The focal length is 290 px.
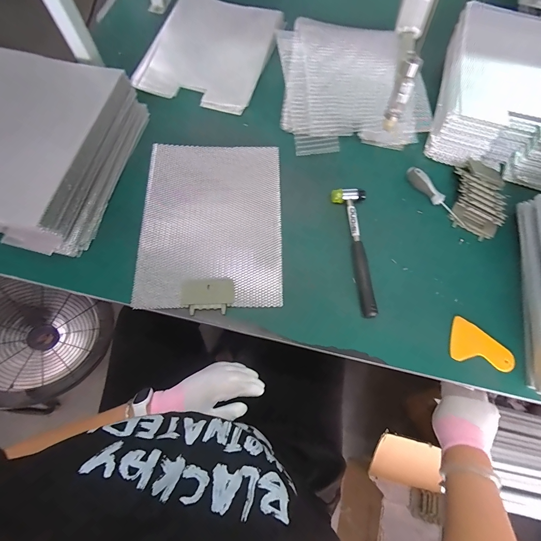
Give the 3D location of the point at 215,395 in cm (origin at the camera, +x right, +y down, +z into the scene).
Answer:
(-7.9, 18.0, 41.9)

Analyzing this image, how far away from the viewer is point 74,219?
1.603 ft

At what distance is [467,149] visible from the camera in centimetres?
55.8

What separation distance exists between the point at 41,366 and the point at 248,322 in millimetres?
855

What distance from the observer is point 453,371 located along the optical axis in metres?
0.463

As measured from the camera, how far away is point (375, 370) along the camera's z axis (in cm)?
111.2

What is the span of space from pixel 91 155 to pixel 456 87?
674 millimetres

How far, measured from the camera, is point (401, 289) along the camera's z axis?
50.6 centimetres

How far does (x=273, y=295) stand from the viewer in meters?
0.503

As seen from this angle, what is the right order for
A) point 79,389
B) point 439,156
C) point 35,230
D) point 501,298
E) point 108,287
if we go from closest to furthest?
point 35,230 < point 501,298 < point 439,156 < point 108,287 < point 79,389

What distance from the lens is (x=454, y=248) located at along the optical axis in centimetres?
53.7

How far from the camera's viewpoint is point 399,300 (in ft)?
1.640

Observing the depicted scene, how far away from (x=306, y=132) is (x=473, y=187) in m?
0.333

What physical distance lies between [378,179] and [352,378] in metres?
0.816

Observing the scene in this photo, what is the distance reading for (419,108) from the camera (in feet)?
1.961

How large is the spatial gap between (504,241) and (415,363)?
11.44 inches

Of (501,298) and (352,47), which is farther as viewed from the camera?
(352,47)

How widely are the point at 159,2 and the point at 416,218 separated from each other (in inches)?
30.62

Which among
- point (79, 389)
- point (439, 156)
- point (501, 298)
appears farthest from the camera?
point (79, 389)

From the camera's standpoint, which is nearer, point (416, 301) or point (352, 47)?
point (416, 301)

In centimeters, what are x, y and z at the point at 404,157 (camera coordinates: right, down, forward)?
(27.2, -23.0, 59.0)

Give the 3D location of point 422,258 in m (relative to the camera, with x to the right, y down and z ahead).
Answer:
(0.275, -0.021, 0.526)

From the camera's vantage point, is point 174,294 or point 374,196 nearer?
point 174,294
